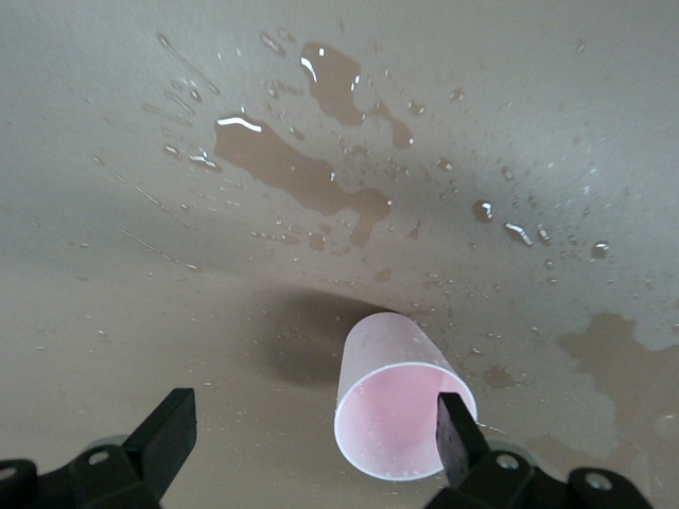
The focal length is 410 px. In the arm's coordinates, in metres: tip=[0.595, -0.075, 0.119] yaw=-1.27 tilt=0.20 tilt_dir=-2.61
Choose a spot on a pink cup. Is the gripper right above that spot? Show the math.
Pink cup: pixel (395, 354)
Spot straight below the gripper: (318, 298)
Error right in the picture ≈ 0.040 m
Error up in the picture ≈ -0.005 m
Picture right, in the arm's axes = (cos(yaw), sin(yaw)) = (cos(-1.27), sin(-1.27)) = (0.296, -0.955)
Picture up, in the arm's axes = (-sin(yaw), cos(yaw)) = (0.955, 0.296)
Move = error right · picture right + error up · picture up = 0.040 · (0.296, -0.955) + (-0.005) · (0.955, 0.296) = (0.007, -0.040) m
New position = tip + move = (0.595, -0.075) + (0.007, -0.040) = (0.602, -0.115) m
Distance to move = √(0.007² + (-0.040)²) = 0.041 m
Lined up (within 0.02 m)? 0.041 ≥ 0.02, so no
